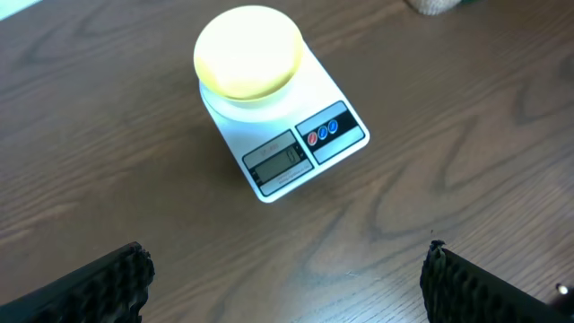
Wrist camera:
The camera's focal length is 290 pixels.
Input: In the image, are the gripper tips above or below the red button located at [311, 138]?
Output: below
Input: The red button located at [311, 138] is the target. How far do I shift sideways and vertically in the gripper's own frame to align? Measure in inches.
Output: right: 1.0 in, down: 2.2 in
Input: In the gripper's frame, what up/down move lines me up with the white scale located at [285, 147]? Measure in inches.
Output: down: 2.5 in
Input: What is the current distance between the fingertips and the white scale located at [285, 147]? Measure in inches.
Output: 10.0 in
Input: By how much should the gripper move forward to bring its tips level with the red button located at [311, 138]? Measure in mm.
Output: 252 mm
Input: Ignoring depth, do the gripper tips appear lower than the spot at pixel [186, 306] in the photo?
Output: no
